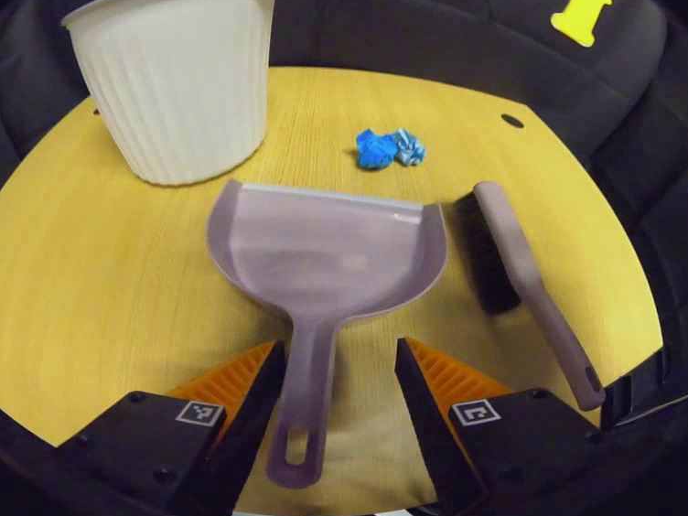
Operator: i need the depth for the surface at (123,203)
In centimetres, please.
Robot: 25.0cm
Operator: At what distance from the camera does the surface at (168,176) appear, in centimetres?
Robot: 24.5cm
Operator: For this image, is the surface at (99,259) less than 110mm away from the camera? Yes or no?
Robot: No
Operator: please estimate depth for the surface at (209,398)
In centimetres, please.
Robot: 9.0cm
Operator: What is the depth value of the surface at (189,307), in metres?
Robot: 0.206m
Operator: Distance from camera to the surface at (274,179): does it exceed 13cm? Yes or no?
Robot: Yes
